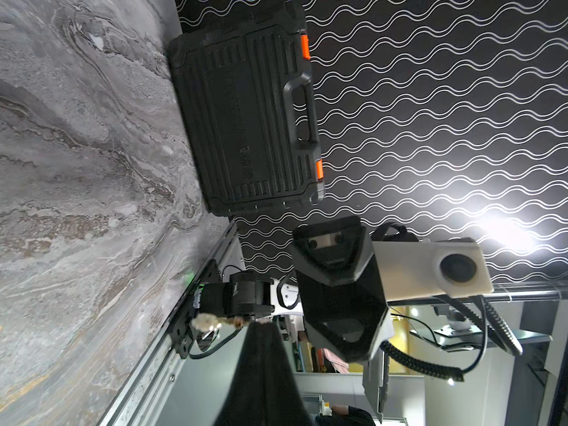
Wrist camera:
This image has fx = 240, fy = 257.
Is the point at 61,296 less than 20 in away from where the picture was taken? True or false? True
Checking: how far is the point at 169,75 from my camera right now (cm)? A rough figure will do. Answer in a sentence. The point at 169,75 appears at a camera distance of 46 cm.
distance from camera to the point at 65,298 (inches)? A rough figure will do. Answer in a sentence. The point at 65,298 is at a depth of 9 in.
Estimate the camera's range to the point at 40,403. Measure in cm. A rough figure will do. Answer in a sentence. The depth of the point at 40,403 is 21 cm.
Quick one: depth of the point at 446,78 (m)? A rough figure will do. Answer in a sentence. Seen from the camera, the point at 446,78 lies at a depth of 0.56 m.
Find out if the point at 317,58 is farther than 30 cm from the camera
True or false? True
